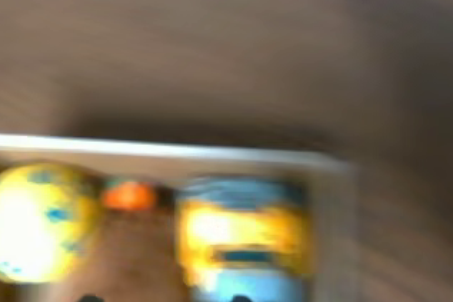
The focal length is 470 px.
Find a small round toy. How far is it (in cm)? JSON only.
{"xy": [36, 213], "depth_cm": 22.6}
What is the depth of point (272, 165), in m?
0.245
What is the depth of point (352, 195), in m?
0.301
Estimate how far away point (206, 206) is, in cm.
23.3
